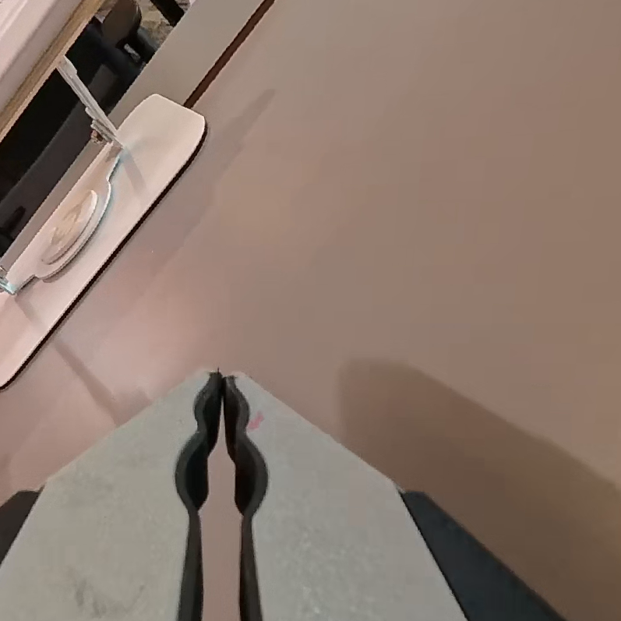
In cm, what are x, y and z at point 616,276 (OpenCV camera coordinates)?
(7.3, -0.5, 17.0)

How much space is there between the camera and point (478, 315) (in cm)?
18.8

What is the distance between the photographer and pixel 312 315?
23.5 cm

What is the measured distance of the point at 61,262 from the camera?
42.8 centimetres

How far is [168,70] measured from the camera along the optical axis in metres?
0.538

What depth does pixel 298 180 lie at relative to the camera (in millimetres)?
298

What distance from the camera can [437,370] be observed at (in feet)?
0.605

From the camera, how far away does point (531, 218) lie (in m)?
0.199

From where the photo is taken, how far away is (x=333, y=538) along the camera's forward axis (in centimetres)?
8.4

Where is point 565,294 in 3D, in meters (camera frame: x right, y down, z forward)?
(0.064, -0.001, 0.175)

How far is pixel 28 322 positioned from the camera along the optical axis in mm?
419
